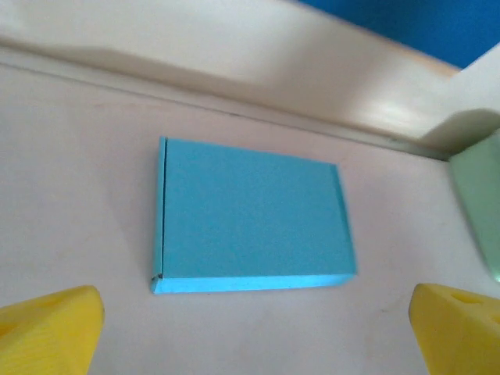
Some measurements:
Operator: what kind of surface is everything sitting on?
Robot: plain pale surface
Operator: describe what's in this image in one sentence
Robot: A closed flat blue box lies on a pale surface near a raised pale edge, with yellow gripper fingers at the bottom corners and a light green object at the right edge.
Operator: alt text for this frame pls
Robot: Wrist camera view of a flat blue box between two yellow gripper fingers.
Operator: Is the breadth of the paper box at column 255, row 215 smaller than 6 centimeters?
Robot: No.
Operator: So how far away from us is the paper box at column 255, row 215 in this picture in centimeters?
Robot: 29.1 centimeters.
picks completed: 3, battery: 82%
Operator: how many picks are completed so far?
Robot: 3 picks have been completed.
